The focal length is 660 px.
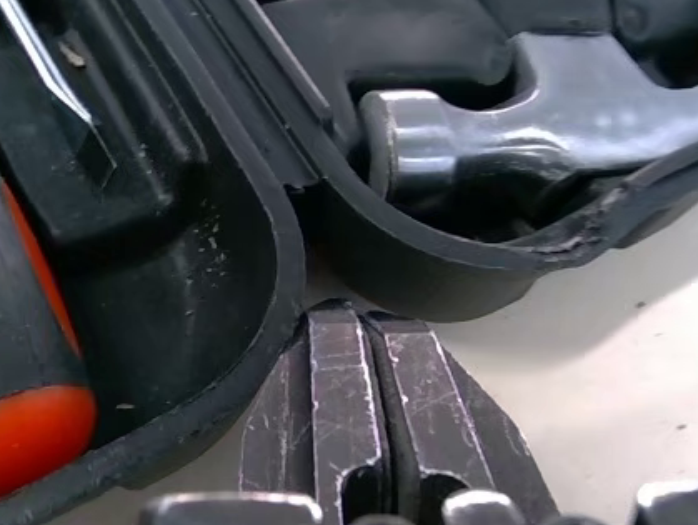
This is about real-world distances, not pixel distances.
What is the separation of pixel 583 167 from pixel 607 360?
4.2 cm

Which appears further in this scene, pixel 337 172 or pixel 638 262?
pixel 638 262

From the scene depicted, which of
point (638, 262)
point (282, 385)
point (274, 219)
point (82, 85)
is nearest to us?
point (282, 385)

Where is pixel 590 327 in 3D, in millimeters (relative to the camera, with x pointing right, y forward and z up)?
(53, 146, -14)

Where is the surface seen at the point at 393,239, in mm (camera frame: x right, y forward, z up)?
(7, 109, 4)

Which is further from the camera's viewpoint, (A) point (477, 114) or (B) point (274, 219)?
(A) point (477, 114)

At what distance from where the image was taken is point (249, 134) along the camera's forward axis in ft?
0.389

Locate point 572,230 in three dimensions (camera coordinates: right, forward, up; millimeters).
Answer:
(39, 119, 5)

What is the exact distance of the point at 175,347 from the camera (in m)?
0.117

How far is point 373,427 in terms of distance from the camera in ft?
0.226

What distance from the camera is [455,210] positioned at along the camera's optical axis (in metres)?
0.133

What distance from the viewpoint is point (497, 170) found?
129 millimetres

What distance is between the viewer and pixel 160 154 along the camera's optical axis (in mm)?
119

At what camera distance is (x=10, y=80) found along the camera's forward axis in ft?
0.400

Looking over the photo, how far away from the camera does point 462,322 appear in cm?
13.8

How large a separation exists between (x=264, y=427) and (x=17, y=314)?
4.0 centimetres

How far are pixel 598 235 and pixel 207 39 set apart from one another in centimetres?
8.1

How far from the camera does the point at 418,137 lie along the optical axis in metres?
0.123

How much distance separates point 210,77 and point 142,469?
0.230 feet

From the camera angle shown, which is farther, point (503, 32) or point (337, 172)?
point (503, 32)

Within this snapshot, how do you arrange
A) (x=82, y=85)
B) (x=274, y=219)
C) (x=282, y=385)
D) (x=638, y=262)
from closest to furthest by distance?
(x=282, y=385) → (x=274, y=219) → (x=82, y=85) → (x=638, y=262)

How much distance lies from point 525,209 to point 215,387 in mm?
80

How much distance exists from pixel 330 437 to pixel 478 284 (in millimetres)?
55
